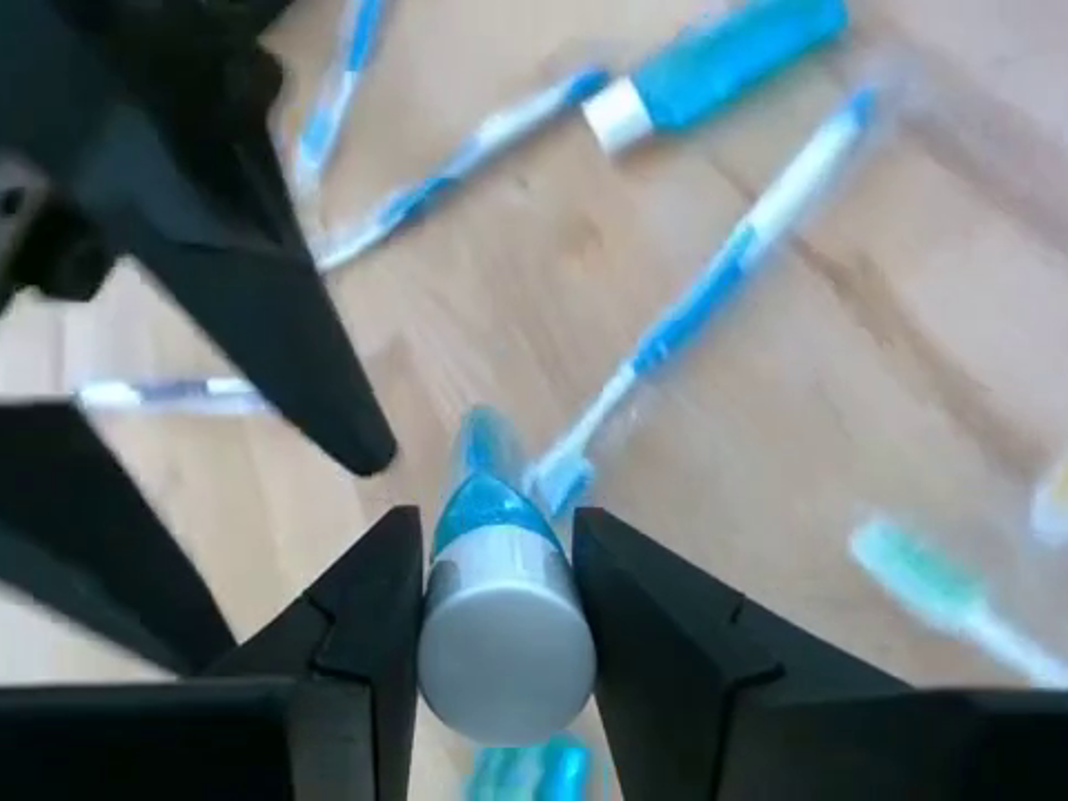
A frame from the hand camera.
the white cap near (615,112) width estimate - 2.0 centimeters
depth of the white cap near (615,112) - 27.7 centimeters
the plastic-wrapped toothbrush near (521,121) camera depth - 31.4 centimeters
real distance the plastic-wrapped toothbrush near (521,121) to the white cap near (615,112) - 5.0 centimeters
